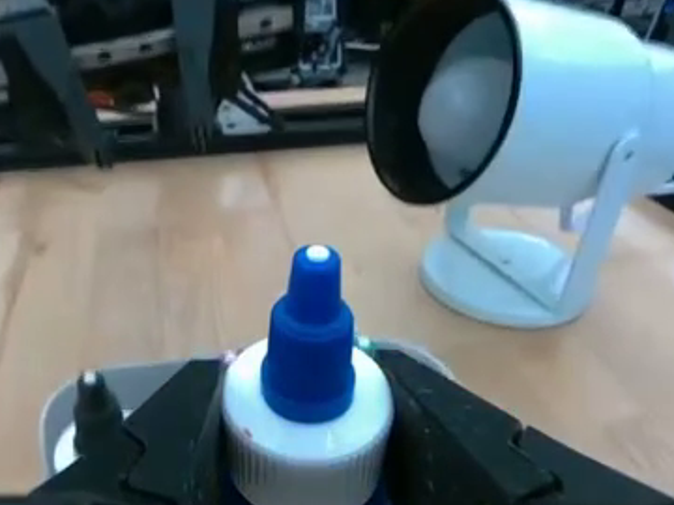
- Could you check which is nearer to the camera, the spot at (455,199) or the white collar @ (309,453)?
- The white collar @ (309,453).
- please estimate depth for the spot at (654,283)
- Looks like 426 mm.
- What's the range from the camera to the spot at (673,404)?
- It's 329 mm away.
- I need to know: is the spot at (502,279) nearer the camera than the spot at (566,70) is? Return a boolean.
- false
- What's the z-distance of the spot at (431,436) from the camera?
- It's about 80 mm away.
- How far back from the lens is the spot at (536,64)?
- Maybe 278 mm.
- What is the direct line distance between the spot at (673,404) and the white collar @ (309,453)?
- approx 302 mm
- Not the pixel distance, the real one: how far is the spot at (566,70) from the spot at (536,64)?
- The distance is about 18 mm.
